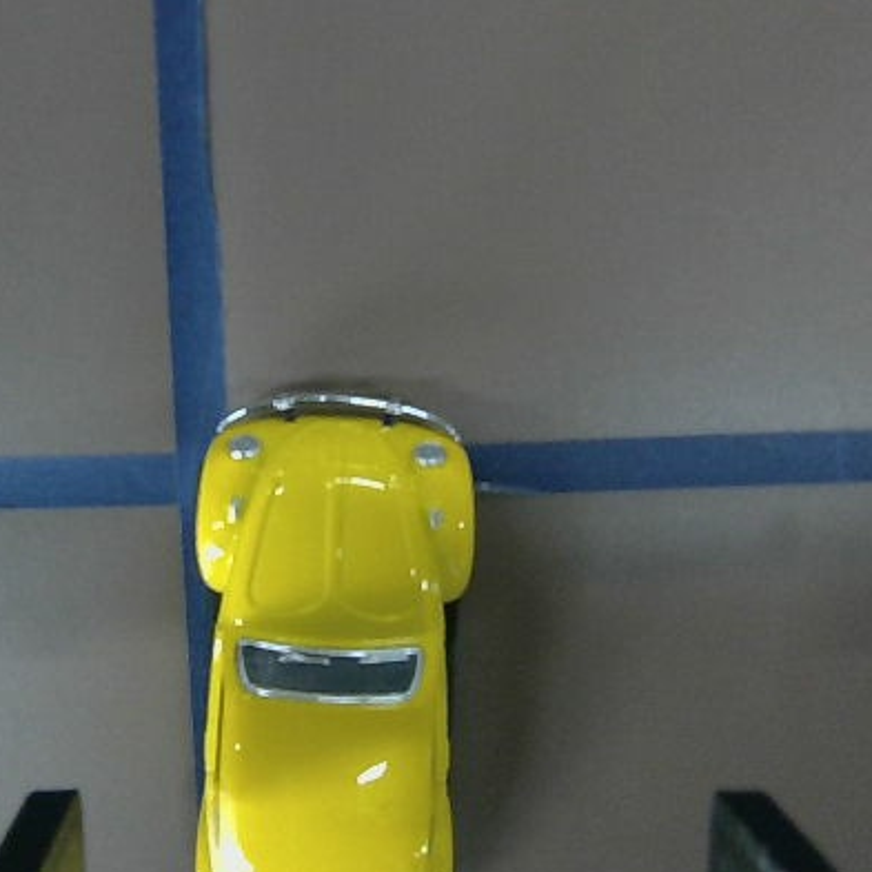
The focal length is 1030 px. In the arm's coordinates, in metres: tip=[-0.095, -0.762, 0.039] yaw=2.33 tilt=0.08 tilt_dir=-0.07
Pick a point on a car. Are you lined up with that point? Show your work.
Car: pixel (325, 755)
Spot straight below the gripper: (389, 813)
Offset right in the picture ≈ -0.009 m
Offset up in the picture ≈ 0.010 m
Picture right, in the arm's axes = (cos(yaw), sin(yaw)) = (cos(2.33), sin(2.33)) = (-0.688, 0.725)
Picture up, in the arm's axes = (-sin(yaw), cos(yaw)) = (-0.725, -0.688)
Move = offset right * picture right + offset up * picture up = -0.009 * (-0.688, 0.725) + 0.010 * (-0.725, -0.688) = (-0.001, -0.013) m
Target = tip + move = (-0.095, -0.762) + (-0.001, -0.013) = (-0.096, -0.775) m
Distance to move = sqrt((-0.001)^2 + (-0.013)^2) = 0.013 m
Lined up (within 0.02 m)? 0.013 < 0.02, so yes
